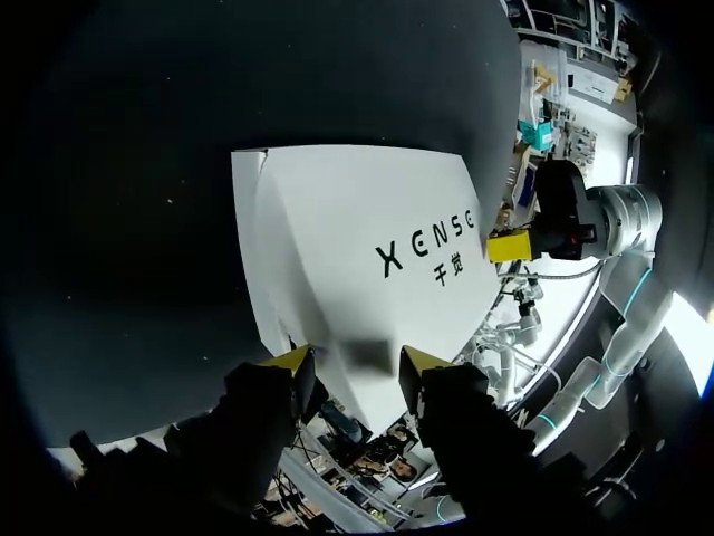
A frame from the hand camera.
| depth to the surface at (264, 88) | 9.6 cm. |
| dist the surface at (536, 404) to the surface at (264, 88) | 590.1 cm. |
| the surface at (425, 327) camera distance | 14.6 cm. |
